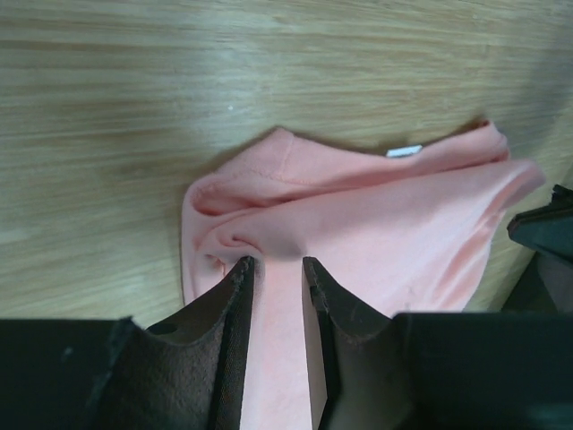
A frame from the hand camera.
(1) How far is the pink cloth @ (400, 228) laterally from where the fingertips are? Report lengths in inches. Answer in a sentence.
Solution: The sideways correction needed to align the end effector with the pink cloth is 2.5 inches right.
(2) how far is the pink cloth in front of gripper along the direction its pointing
Report lengths in inches. Answer in a sentence.
Solution: Only counting the approach direction, the pink cloth is forward of the fingertip plane by 1.3 inches.
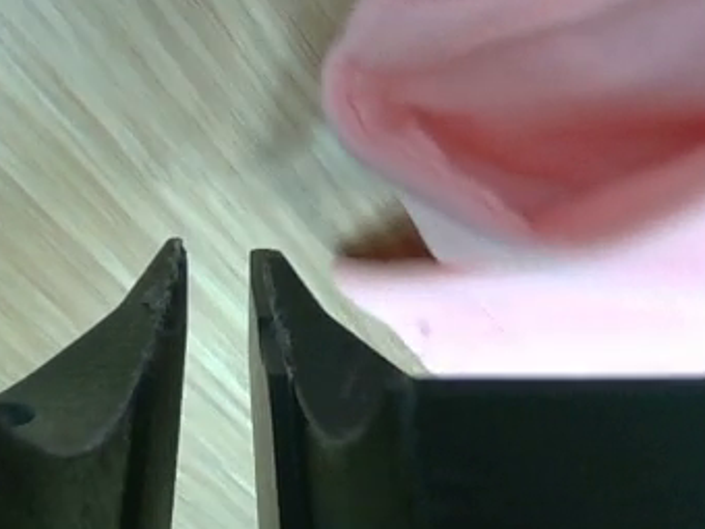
(3) How far is the pink cloth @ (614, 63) laterally from where the fingertips are? Report lengths in inches. Answer in a sentence.
Solution: The sideways correction needed to align the end effector with the pink cloth is 2.5 inches right.
(4) how far is the pink cloth in front of gripper along the direction its pointing
Report lengths in inches. Answer in a sentence.
Solution: Only counting the approach direction, the pink cloth is forward of the fingertip plane by 0.5 inches.
